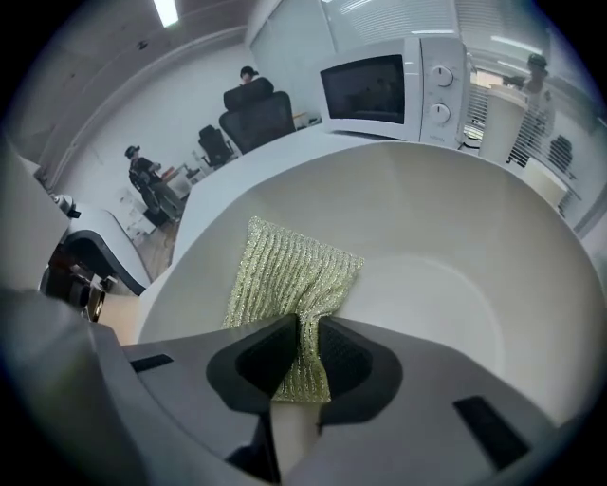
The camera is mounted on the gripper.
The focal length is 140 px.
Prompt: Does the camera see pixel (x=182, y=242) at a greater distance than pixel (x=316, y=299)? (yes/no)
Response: Yes

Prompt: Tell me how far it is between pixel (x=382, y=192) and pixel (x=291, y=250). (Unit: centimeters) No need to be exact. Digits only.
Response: 10

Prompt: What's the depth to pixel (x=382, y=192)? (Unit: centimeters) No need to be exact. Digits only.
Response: 12

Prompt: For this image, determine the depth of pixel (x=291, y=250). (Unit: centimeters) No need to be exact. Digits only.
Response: 12

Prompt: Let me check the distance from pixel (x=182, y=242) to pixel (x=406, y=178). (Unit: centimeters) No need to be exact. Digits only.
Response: 40

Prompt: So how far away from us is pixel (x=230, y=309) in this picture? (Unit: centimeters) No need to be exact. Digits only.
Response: 10

